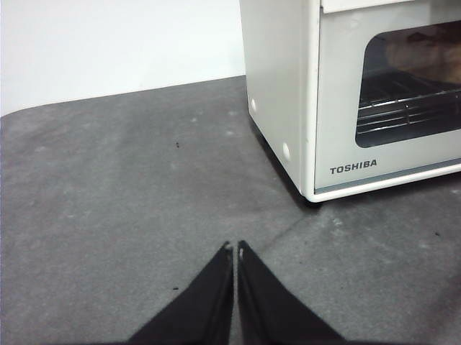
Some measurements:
- How far is the oven from where the picture was taken? No need to be exact.
- 229 millimeters
- What horizontal-and-vertical displacement aligns the gripper with the oven? No need to be exact.
- 83 millimeters right and 53 millimeters up
